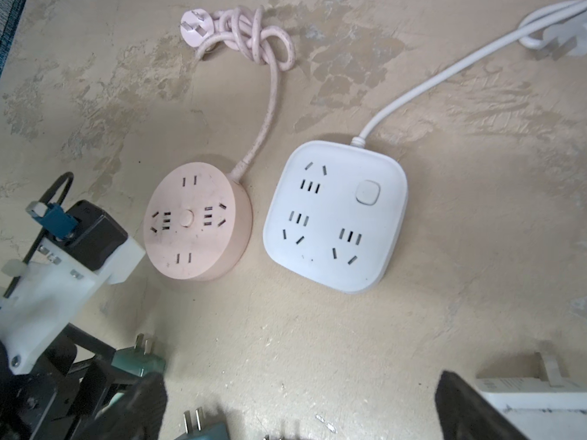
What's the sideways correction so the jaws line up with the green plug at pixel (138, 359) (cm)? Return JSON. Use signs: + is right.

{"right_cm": -14.3}

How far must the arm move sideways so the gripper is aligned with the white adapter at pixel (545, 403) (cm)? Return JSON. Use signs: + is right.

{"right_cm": 13.0}

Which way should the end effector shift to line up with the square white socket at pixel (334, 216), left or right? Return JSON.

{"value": "right"}

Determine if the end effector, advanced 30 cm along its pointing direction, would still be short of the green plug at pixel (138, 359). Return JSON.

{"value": false}

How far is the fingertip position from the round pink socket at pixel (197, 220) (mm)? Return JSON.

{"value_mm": 193}

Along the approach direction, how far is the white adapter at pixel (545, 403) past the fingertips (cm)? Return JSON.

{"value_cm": 3.6}

